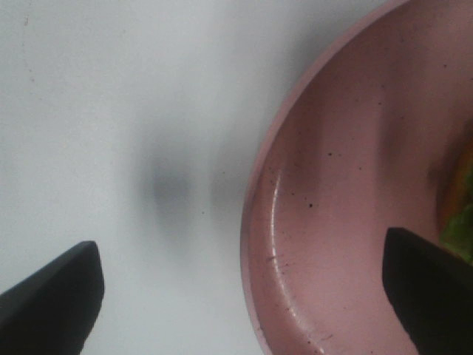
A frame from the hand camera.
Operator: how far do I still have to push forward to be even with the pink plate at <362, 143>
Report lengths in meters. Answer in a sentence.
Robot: Depth-wise, along the approach, the pink plate at <362, 143> lies in front of the fingers by 0.042 meters.
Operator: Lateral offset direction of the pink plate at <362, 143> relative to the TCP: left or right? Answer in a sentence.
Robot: To reach the pink plate at <362, 143>, the hand has to go right.
